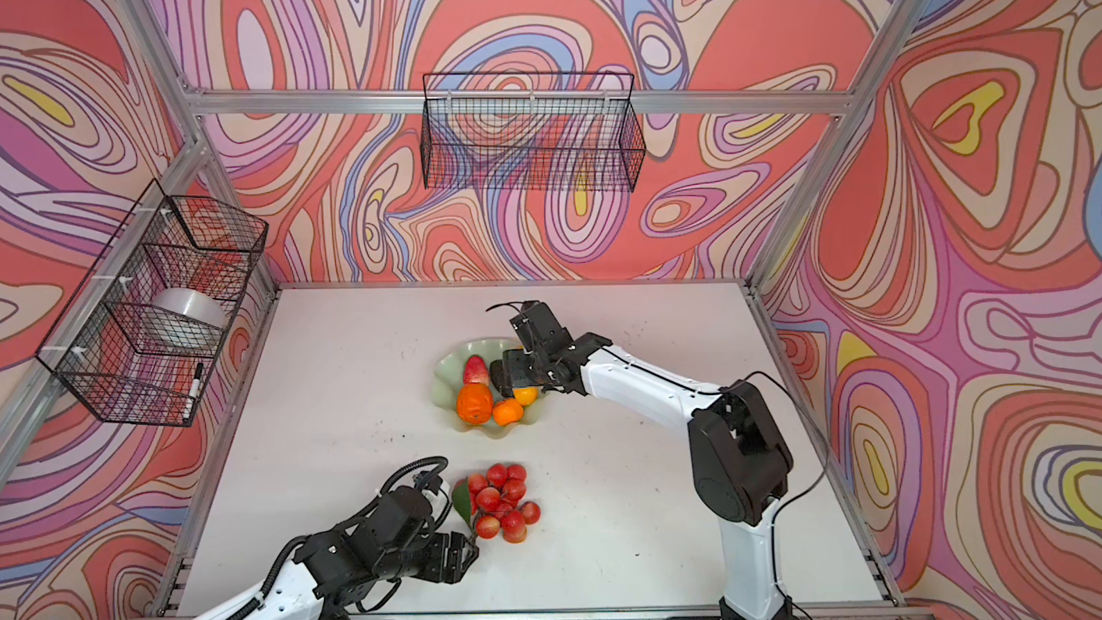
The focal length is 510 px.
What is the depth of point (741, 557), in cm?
60.2
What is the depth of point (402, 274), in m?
1.259
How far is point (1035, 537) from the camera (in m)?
0.629
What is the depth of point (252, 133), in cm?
98.1
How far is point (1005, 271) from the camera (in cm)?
66.2
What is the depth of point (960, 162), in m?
0.739
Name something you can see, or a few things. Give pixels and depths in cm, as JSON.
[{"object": "red yellow fake peach", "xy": [475, 371], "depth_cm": 101.9}, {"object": "small orange tangerine", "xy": [505, 410], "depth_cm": 95.7}, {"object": "large orange fake fruit", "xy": [475, 400], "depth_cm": 96.0}, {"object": "silver tape roll", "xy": [181, 310], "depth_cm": 75.8}]
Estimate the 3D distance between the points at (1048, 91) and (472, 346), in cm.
89.1
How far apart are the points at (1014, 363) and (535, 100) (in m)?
0.783
